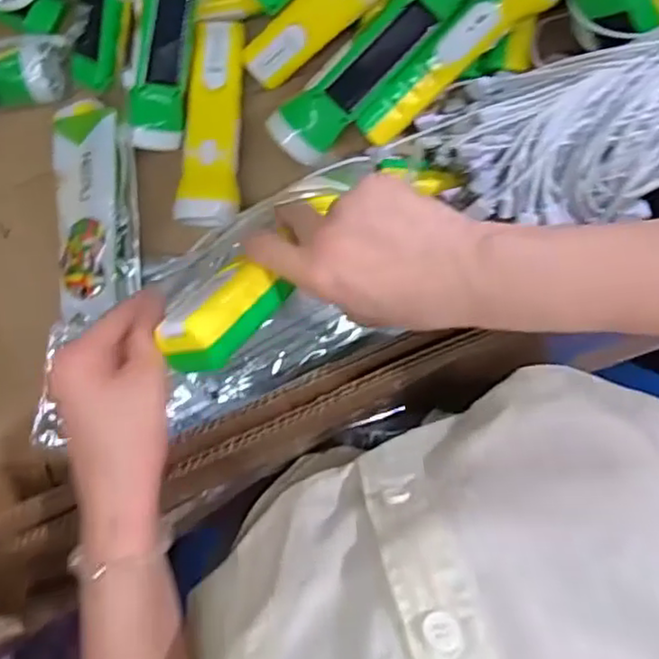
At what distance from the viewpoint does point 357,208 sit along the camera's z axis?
33.1 cm

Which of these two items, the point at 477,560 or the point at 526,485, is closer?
the point at 477,560

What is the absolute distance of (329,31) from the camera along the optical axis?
0.46 meters

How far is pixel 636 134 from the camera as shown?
0.42 metres

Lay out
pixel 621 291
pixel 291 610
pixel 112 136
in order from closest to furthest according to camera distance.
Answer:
1. pixel 291 610
2. pixel 621 291
3. pixel 112 136

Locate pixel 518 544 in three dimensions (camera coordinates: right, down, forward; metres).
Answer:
(0.060, 0.068, 0.242)

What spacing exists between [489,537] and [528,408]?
0.09m

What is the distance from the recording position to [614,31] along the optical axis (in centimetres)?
42.6

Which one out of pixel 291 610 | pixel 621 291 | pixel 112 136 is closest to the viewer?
pixel 291 610

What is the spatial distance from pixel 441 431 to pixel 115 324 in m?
0.18

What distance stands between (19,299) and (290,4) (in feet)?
1.14

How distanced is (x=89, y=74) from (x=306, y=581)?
1.367 ft

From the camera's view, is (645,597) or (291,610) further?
(291,610)

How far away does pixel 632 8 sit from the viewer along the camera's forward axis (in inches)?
16.20

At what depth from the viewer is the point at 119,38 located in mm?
464

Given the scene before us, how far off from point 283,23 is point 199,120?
0.10 m

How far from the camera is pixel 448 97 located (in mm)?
507

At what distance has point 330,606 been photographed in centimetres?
26.3

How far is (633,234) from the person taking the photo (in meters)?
0.31

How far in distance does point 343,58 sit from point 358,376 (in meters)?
0.24

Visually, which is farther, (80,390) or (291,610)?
(80,390)

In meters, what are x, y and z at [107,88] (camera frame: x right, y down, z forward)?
(-0.181, -0.198, 0.479)

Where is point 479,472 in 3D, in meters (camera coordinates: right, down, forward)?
(0.058, 0.055, 0.288)
